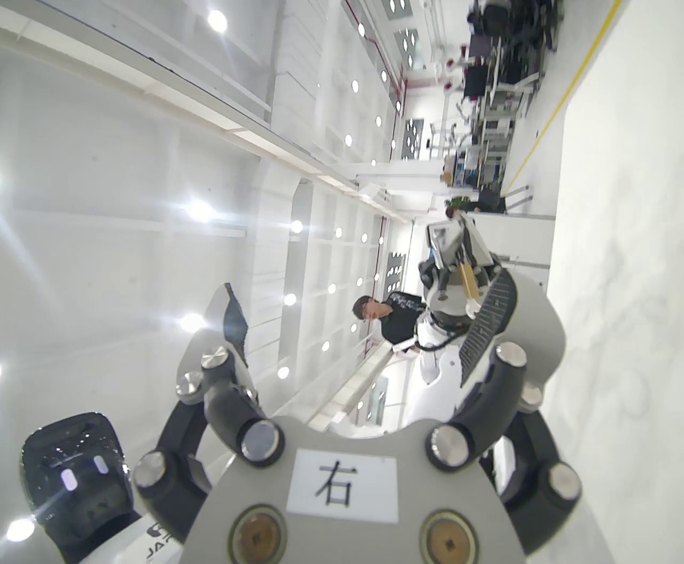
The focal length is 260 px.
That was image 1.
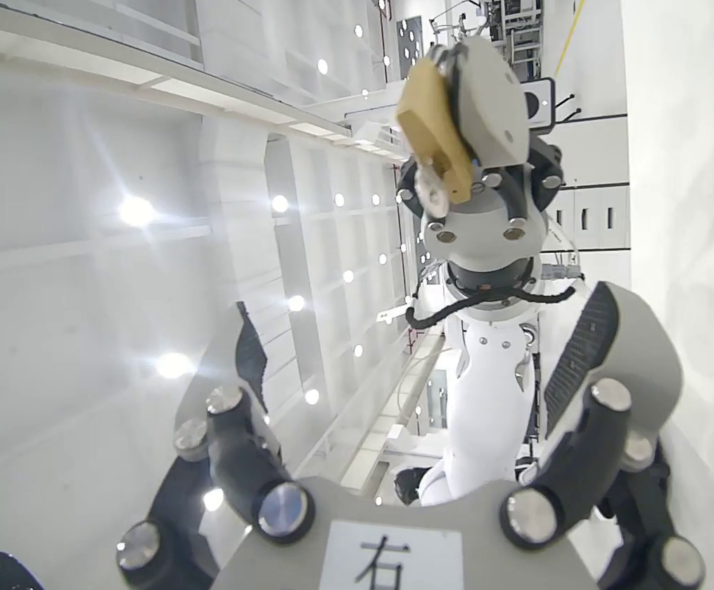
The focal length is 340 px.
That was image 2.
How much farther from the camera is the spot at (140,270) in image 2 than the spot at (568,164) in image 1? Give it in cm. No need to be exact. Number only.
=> 260
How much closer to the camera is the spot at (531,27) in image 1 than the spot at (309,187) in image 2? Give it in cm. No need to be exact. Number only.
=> 182
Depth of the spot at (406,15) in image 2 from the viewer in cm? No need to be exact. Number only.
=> 553
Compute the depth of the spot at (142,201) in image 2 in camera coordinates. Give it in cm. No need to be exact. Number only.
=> 301
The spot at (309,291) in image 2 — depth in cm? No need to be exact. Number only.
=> 465
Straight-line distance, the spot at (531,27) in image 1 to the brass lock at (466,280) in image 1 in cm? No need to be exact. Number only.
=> 449
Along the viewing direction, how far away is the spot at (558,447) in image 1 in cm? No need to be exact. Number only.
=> 36
